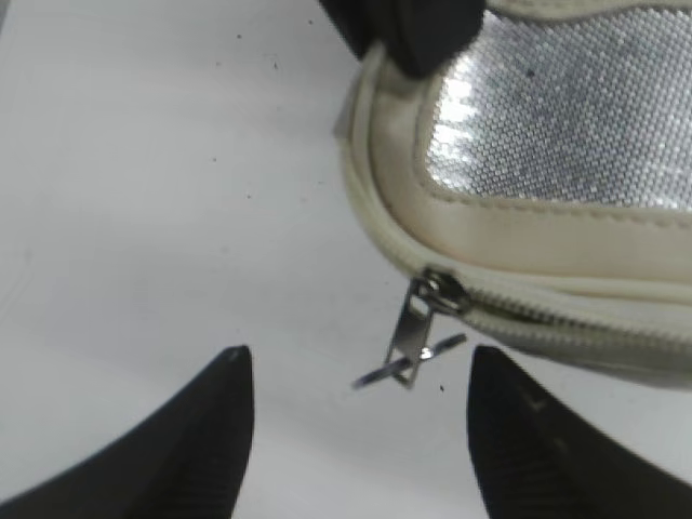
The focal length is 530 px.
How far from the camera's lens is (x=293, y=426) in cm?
27.4

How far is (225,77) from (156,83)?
1.98 inches

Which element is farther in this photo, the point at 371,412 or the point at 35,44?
the point at 35,44

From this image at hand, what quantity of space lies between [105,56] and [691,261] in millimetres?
359

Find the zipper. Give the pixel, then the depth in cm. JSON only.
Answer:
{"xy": [541, 309], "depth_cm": 9.9}

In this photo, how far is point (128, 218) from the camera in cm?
32.9

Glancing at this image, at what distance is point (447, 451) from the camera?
9.67 inches

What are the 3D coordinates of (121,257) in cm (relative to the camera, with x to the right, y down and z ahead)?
(-13.7, 1.0, 32.7)

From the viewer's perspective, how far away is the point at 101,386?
0.322m

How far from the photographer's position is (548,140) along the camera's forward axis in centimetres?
10.5

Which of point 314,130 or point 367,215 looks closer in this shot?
point 367,215

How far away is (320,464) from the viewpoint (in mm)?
267

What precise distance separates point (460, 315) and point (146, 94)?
29.1cm

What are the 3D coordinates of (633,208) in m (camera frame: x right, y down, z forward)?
(0.052, -0.006, 0.098)

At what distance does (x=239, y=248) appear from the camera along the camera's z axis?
0.977 ft

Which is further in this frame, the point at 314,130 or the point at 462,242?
the point at 314,130

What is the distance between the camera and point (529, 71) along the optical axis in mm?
108

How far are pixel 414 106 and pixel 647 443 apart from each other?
186 millimetres
